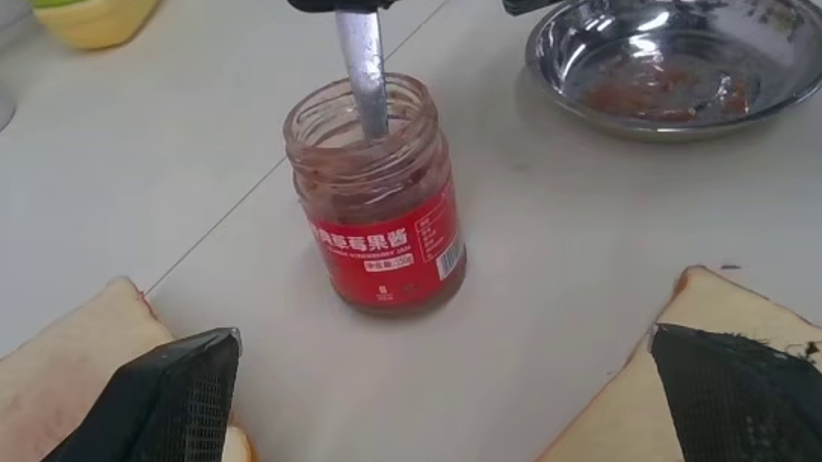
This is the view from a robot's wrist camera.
Input: Would you mind estimating how wide the silver spoon @ (363, 73) is in cm? Just the number.
Output: 1.2
Input: The round steel dish @ (685, 47) is how far from the camera in cm? Just the number.
Output: 31.9
Input: From where this photo was taken, how far away is the silver spoon @ (363, 73) in cm? Just the number.
Output: 19.8
Input: How far apart are the silver spoon @ (363, 73) and the round steel dish @ (685, 47) in real space, point to point in cm? Just the number.
Output: 21.6
Input: how long is the thing, the silver spoon @ (363, 73)
(Unit: cm) Just the number.
Output: 4.0
